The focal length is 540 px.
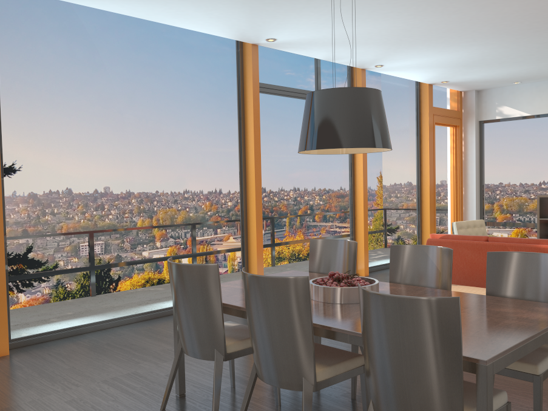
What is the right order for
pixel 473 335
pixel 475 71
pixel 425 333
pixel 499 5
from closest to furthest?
pixel 425 333, pixel 473 335, pixel 499 5, pixel 475 71

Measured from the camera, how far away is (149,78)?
19.1 ft

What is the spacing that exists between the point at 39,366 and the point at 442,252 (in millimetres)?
3236

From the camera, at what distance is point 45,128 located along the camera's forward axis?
16.6 feet

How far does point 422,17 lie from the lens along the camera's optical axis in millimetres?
5689

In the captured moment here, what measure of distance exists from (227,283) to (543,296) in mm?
2038

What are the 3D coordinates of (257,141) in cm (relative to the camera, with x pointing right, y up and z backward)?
(-21, 79, -665)

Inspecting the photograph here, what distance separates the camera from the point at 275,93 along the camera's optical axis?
280 inches

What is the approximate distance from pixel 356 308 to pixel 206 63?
4.23 m

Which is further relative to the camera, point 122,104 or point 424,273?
point 122,104

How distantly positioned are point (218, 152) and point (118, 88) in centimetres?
143

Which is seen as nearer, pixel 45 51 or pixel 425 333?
pixel 425 333

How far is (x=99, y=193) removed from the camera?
5.43m

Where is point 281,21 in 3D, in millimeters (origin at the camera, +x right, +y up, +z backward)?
(84, 1948, -5724)

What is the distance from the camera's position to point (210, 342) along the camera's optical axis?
3.14 metres

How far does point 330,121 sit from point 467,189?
8.14 meters

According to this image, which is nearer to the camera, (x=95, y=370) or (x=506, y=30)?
(x=95, y=370)

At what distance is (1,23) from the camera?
188 inches

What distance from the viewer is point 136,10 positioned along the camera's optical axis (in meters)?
5.27

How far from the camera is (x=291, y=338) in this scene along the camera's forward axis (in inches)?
103

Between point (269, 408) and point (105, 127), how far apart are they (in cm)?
337

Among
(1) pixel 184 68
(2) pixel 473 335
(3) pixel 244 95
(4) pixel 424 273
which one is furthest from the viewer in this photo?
(3) pixel 244 95

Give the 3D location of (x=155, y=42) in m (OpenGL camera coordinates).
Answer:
(-1.29, 1.77, -5.86)
